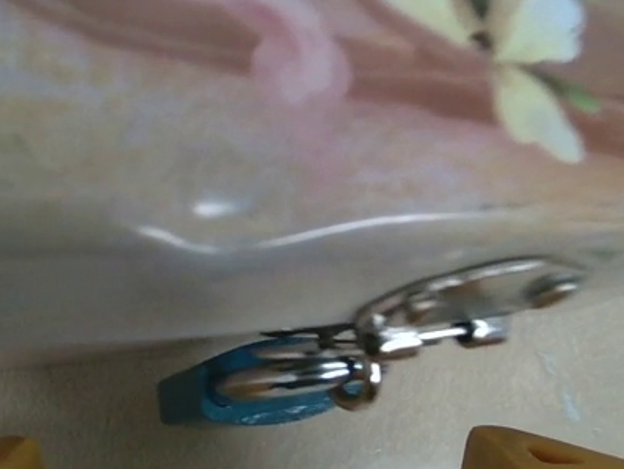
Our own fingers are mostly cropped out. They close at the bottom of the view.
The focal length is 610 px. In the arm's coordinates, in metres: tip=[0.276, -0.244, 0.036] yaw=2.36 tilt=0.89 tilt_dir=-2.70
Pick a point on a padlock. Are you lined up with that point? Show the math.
Padlock: pixel (265, 388)
Spot straight below the gripper: (200, 459)
Error right in the image ≈ -0.002 m
Error up in the image ≈ 0.009 m
Image right, in the arm's axes = (cos(yaw), sin(yaw)) = (cos(2.36), sin(2.36)) = (-0.710, 0.704)
Image up, in the arm's axes = (-sin(yaw), cos(yaw)) = (-0.704, -0.710)
Move = error right · image right + error up · image up = -0.002 · (-0.710, 0.704) + 0.009 · (-0.704, -0.710) = (-0.005, -0.008) m
Target = tip + move = (0.276, -0.244) + (-0.005, -0.008) = (0.271, -0.252) m
Length of the move = √((-0.005)² + (-0.008)²) = 0.009 m
Lined up (within 0.02 m)? 0.009 < 0.02, so yes
